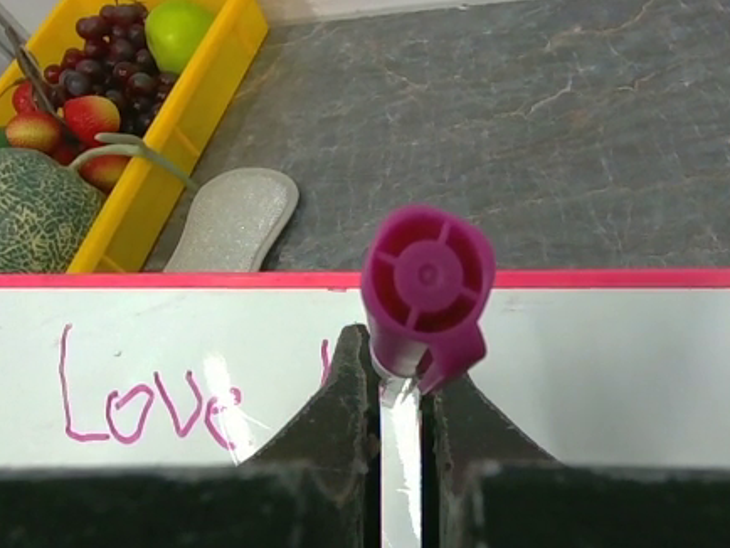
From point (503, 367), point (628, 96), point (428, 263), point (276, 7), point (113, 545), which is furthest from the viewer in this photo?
point (276, 7)

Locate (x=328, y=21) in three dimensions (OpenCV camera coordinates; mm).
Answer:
(-34, -241, 625)

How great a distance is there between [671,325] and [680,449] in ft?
0.118

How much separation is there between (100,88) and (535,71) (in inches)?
15.00

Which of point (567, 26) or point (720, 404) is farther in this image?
point (567, 26)

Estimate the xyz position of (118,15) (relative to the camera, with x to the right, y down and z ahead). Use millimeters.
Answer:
(-231, -243, 629)

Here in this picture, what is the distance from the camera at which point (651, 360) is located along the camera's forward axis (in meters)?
0.185

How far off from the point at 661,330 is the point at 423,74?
398mm

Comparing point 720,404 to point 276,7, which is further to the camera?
point 276,7

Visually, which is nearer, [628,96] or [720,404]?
[720,404]

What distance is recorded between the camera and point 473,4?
0.562 metres

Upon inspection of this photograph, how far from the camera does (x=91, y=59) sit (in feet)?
2.048

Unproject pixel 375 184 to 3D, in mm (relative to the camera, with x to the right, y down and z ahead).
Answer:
(9, -67, 491)

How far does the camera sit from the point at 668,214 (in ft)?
1.275

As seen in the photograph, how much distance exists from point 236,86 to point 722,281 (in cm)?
51.6

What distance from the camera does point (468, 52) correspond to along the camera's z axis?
531 millimetres

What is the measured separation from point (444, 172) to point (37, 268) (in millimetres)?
288

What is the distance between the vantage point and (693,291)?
180mm

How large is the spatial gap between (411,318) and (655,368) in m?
0.146

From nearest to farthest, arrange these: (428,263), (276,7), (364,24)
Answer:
(428,263) < (364,24) < (276,7)

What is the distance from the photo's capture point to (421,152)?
0.491 meters

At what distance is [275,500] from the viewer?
39 mm

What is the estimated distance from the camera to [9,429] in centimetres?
28.3
